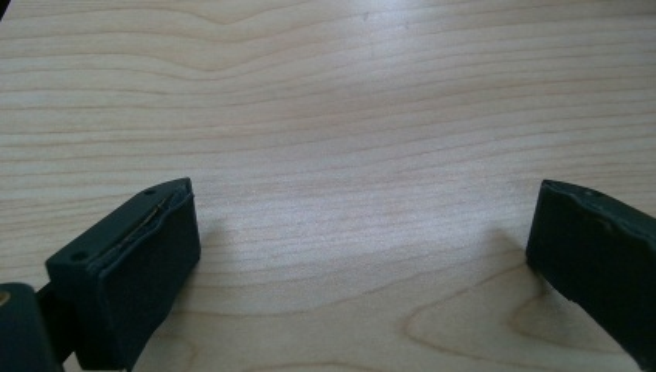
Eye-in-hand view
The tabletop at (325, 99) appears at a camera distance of 117 millimeters.
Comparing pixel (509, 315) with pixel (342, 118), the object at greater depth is pixel (342, 118).
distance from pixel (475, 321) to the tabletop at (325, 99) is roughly 82 millimeters
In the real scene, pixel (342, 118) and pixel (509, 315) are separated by 76 millimeters, point to point.
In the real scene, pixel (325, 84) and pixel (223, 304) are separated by 79 millimeters, point to point.
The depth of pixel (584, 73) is 122 millimeters.
